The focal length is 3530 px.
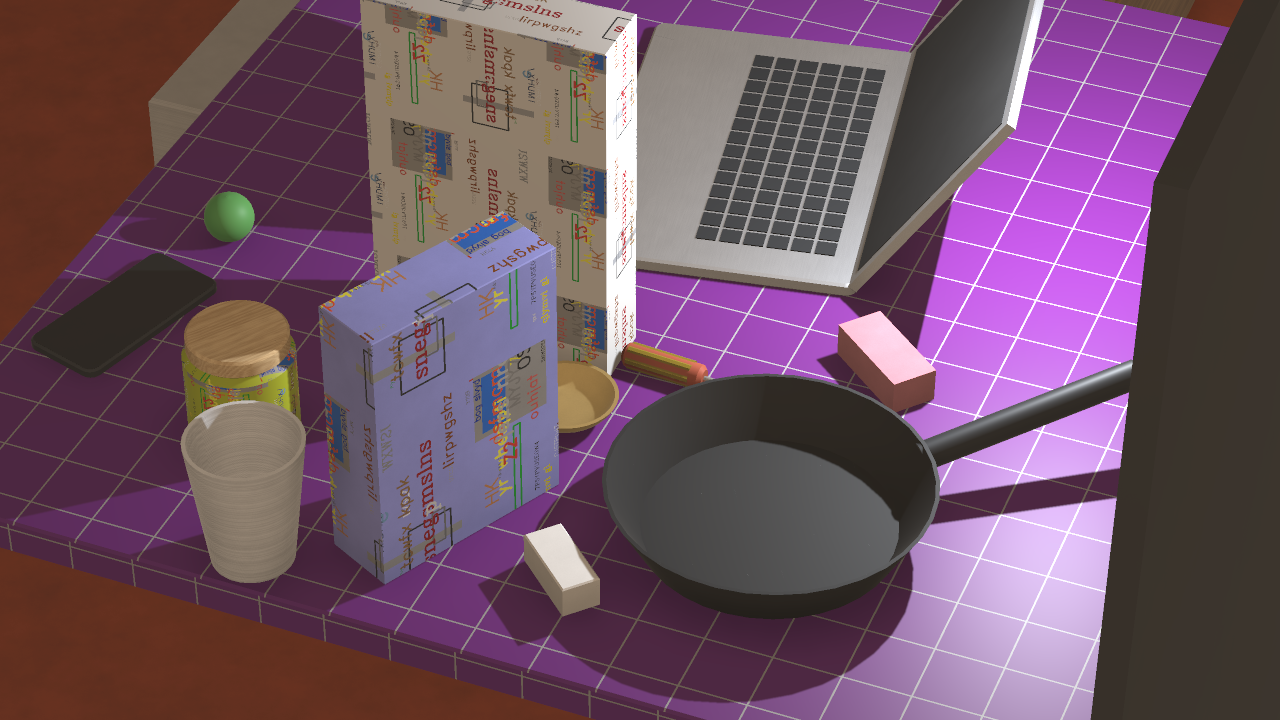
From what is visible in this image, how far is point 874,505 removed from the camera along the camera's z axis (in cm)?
254.3

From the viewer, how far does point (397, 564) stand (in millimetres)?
2480

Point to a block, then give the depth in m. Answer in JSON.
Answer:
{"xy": [562, 569], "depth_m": 2.456}

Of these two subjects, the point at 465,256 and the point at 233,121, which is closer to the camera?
the point at 465,256

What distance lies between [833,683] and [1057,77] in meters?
0.77

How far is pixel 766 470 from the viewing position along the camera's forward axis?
8.442ft

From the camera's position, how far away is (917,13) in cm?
305.2

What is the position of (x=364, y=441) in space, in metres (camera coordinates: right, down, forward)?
(-0.188, 0.056, 2.412)

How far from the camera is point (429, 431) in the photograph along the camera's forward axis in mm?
2432

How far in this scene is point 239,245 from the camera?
2.79 meters

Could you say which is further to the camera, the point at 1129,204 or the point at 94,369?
the point at 1129,204

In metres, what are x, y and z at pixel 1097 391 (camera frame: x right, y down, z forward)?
(0.331, 0.023, 2.550)

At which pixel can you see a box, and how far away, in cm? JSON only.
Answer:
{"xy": [511, 143], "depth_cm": 255.4}

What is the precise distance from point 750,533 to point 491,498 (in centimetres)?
18.7

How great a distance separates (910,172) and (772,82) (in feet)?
0.74

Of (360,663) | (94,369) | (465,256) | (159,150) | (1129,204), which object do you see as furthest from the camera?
(159,150)

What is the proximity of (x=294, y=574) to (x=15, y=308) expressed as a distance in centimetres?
155.4

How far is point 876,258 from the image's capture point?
106.70 inches

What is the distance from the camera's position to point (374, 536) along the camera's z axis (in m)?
2.46
